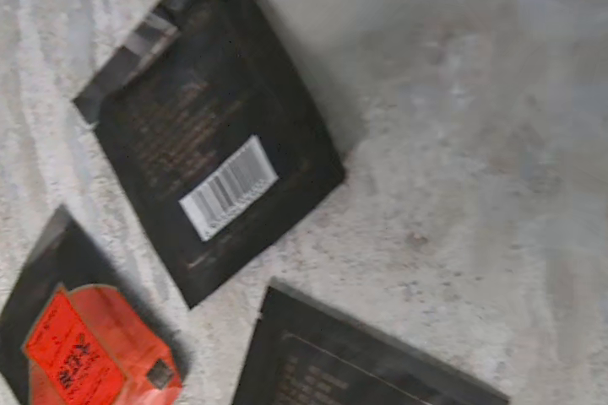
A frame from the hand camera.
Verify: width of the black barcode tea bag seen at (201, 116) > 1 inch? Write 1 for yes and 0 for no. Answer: 1
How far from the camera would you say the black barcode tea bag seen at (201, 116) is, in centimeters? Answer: 19.1
